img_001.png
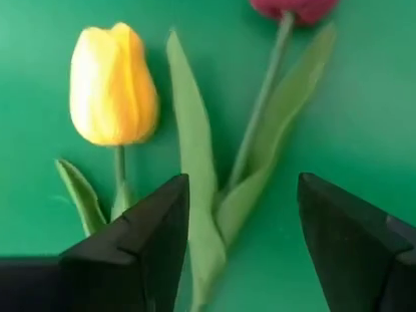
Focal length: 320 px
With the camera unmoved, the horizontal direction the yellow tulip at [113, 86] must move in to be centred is right.
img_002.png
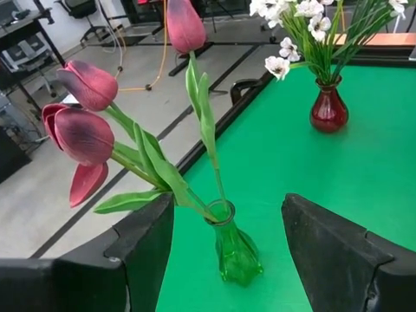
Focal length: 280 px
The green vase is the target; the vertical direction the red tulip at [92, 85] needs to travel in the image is down.
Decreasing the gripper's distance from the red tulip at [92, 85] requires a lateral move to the left.
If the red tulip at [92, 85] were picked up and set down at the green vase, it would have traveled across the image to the right.
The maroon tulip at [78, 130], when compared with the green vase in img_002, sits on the left.
